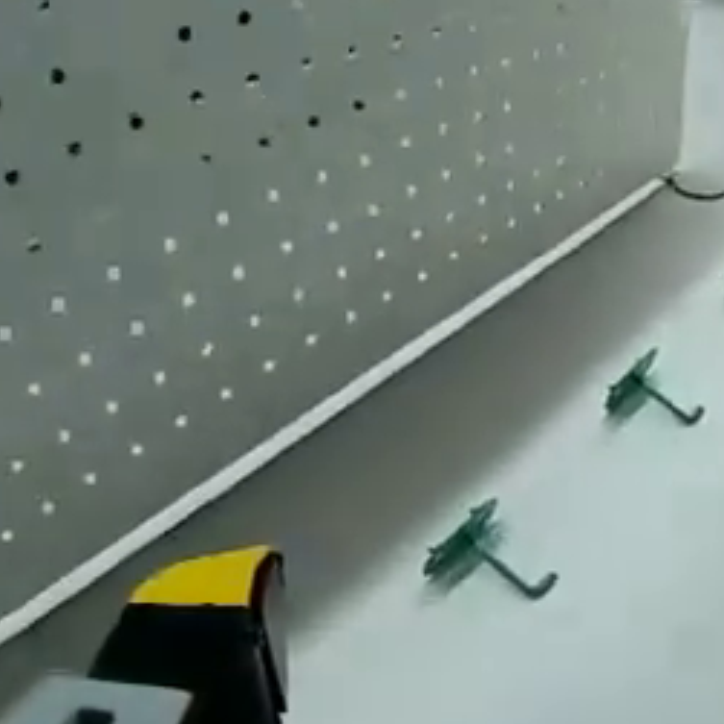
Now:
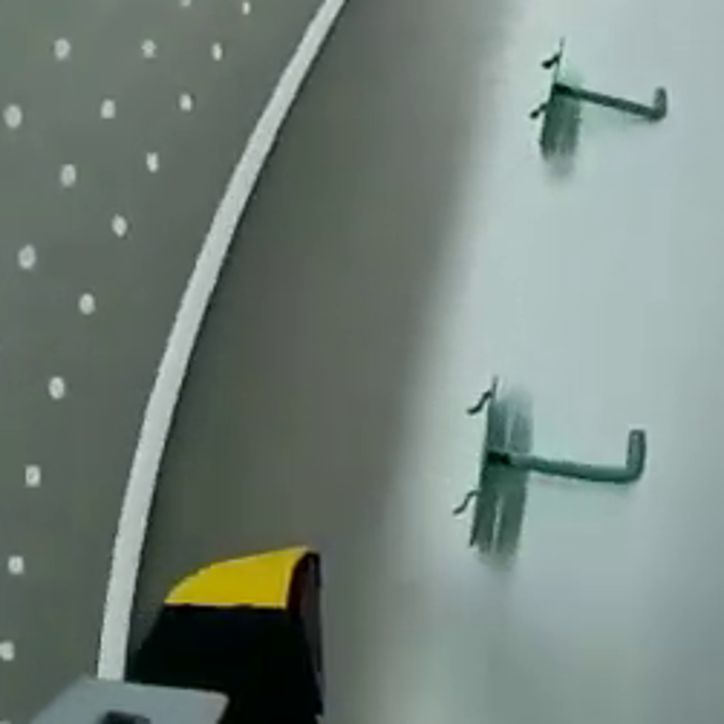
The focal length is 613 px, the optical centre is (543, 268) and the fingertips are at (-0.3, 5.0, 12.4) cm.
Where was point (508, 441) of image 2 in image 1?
[484, 540]
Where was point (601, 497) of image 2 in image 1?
[514, 596]
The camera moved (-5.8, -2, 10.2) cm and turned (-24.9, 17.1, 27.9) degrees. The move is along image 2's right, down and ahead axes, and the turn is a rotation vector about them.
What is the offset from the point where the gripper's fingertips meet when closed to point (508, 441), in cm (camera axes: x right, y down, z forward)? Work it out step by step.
Same point in image 1: (484, 540)
Lens distortion: too large to triangulate
Estimated depth ~ 15.9 cm
Right of the camera = (x - centre x) * depth / focal length = (508 - 543) * 15.9 / 613 = -0.9 cm
Down from the camera = (y - centre y) * depth / focal length = (441 - 268) * 15.9 / 613 = 4.5 cm
From the fingertips = (right, down, depth) - fingertips = (-0.9, 4.5, 15.9) - (-0.3, 5.0, 12.4) = (-0.6, -0.5, 3.5) cm
Between the fingers? no
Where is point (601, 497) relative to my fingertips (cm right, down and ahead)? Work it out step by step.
Same point in image 1: (514, 596)
Lens distortion: too large to triangulate
Estimated depth ~ 14.9 cm
Right of the camera ~ 1.5 cm
Down from the camera ~ 5.9 cm
From the fingertips = (right, down, depth) - fingertips = (1.5, 5.9, 14.9) - (-0.3, 5.0, 12.4) = (1.8, 0.9, 2.5) cm
Between the fingers? no
